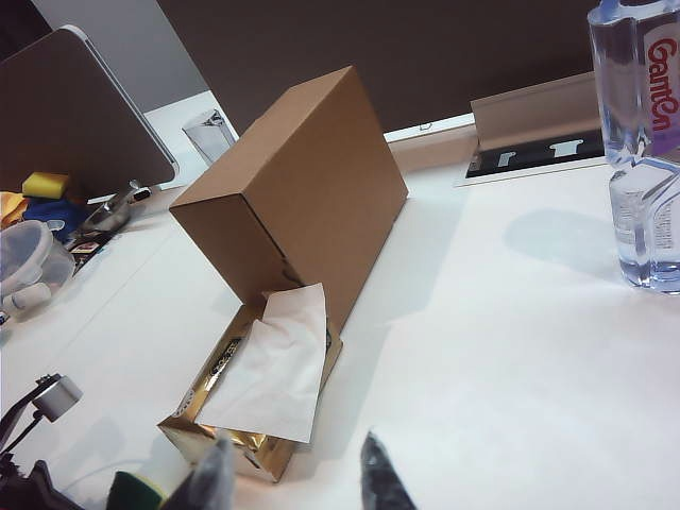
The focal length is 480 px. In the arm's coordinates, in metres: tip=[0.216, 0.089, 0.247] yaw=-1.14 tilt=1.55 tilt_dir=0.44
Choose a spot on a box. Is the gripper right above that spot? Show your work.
Box: pixel (299, 203)
Going straight down, the gripper lands: below the picture
Error right in the picture ≈ -0.077 m
Error up in the picture ≈ 0.315 m
Picture right, in the arm's axes = (cos(yaw), sin(yaw)) = (cos(-1.14), sin(-1.14)) = (0.418, -0.909)
Picture up, in the arm's axes = (-sin(yaw), cos(yaw)) = (0.909, 0.418)
Move = error right × picture right + error up × picture up = -0.077 × (0.418, -0.909) + 0.315 × (0.909, 0.418) = (0.254, 0.202) m
Target = tip + move = (0.216, 0.089) + (0.254, 0.202) = (0.470, 0.291) m
Length of the move = √(0.254² + 0.202²) = 0.325 m
Lined up (within 0.02 m)? 0.325 ≥ 0.02, so no
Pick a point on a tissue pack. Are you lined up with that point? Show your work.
Tissue pack: pixel (256, 394)
Going straight down, the gripper lands: below the picture
Error right in the picture ≈ -0.136 m
Error up in the picture ≈ 0.188 m
Picture right, in the arm's axes = (cos(yaw), sin(yaw)) = (cos(-1.14), sin(-1.14)) = (0.418, -0.909)
Picture up, in the arm's axes = (-sin(yaw), cos(yaw)) = (0.909, 0.418)
Move = error right × picture right + error up × picture up = -0.136 × (0.418, -0.909) + 0.188 × (0.909, 0.418) = (0.114, 0.202) m
Target = tip + move = (0.216, 0.089) + (0.114, 0.202) = (0.330, 0.291) m
Length of the move = √(0.114² + 0.202²) = 0.232 m
Lined up (within 0.02 m)? 0.232 ≥ 0.02, so no
